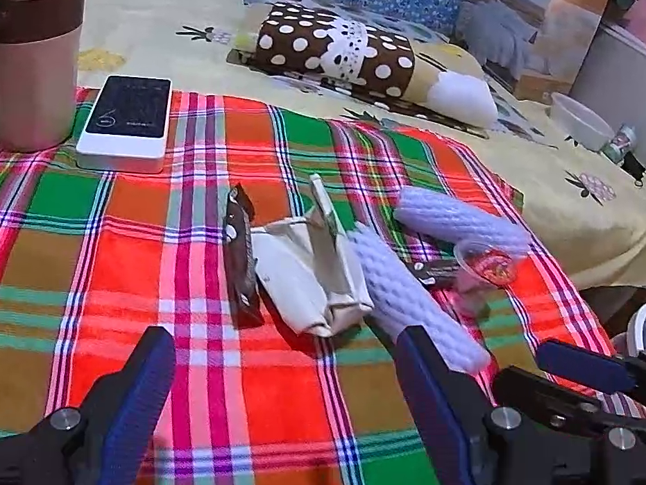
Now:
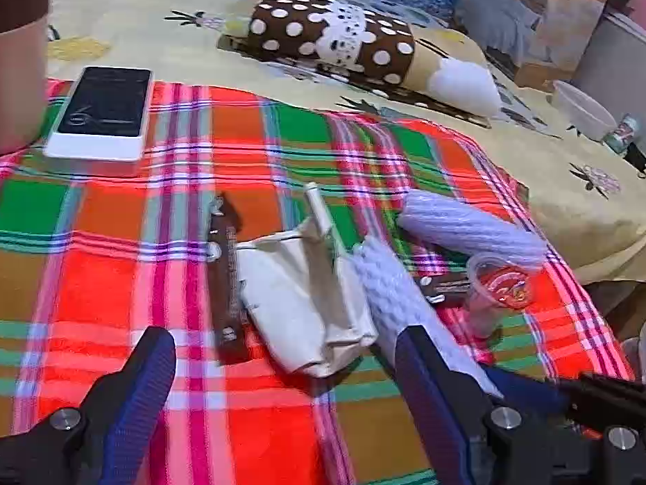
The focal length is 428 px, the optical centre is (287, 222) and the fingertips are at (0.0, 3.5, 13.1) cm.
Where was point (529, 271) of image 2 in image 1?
[514, 257]
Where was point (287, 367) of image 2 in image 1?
[294, 328]
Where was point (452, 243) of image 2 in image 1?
[443, 233]
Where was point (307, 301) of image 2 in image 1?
[312, 276]
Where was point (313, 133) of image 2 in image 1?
[318, 138]
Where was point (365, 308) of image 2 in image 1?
[362, 282]
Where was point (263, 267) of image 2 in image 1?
[273, 247]
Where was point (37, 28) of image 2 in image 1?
[71, 38]
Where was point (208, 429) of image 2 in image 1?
[225, 383]
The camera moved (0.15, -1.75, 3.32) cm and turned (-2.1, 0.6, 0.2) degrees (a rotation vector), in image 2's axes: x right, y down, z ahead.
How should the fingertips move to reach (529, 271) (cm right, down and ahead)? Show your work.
In image 1: (514, 257)
Lens distortion: noticeable, but triangulation still works here
Corrected for the turn = (514, 257) rotated by (2.1, -0.6, -0.2) degrees = (508, 240)
Parallax in y = 240 - 271 = -31 px
Pixels from centre = 240 - 222 = 18 px
Depth = (focal length · move down - pixels from centre · move ahead) / parallax = (428 · (-1.75) - 18 · 3.32) / (-31) = (-749 - 59.76) / (-31) = -808.76 / (-31) = 26.1 cm
Right of the camera ≈ 16.8 cm
Down from the camera ≈ 3.4 cm
From the fingertips = (right, down, depth) - fingertips = (16.8, 3.4, 26.1) - (0.0, 3.5, 13.1) = (16.8, -0.1, 13.0) cm
Would closing now pinch that exact spot? no
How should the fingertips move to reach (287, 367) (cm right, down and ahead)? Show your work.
In image 1: (294, 328)
Lens distortion: small
Corrected for the turn = (294, 328) rotated by (2.1, -0.6, -0.2) degrees = (290, 311)
Parallax in y = 311 - 367 = -56 px
Pixels from centre = 311 - 222 = 89 px
Depth = (focal length · move down - pixels from centre · move ahead) / parallax = (428 · (-1.75) - 89 · 3.32) / (-56) = (-749 - 295.48) / (-56) = -1044.48 / (-56) = 18.7 cm
Right of the camera ≈ 0.0 cm
Down from the camera ≈ 6.6 cm
From the fingertips = (right, down, depth) - fingertips = (0.0, 6.6, 18.7) - (0.0, 3.5, 13.1) = (0.0, 3.1, 5.6) cm
Would closing now pinch that exact spot? no
